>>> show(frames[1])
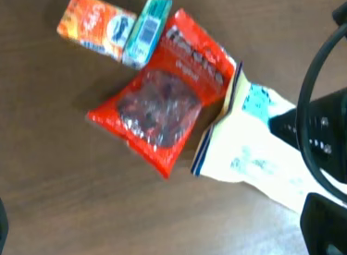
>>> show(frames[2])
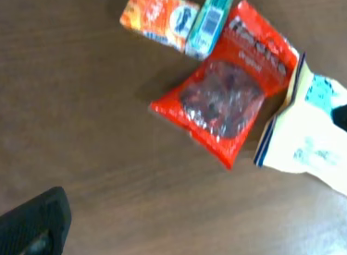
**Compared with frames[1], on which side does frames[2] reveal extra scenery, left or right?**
left

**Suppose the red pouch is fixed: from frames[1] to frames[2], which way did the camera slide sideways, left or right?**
left

